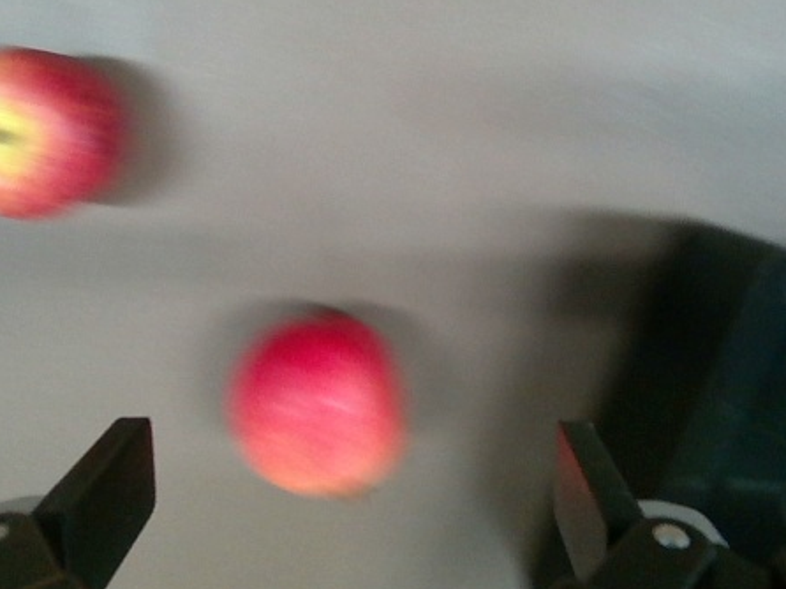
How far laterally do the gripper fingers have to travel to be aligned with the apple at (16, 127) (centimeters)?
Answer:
13.9 cm left
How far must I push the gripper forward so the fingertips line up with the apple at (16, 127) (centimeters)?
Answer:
~10.9 cm
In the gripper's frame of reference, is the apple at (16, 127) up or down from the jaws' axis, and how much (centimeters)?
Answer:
8.0 cm up
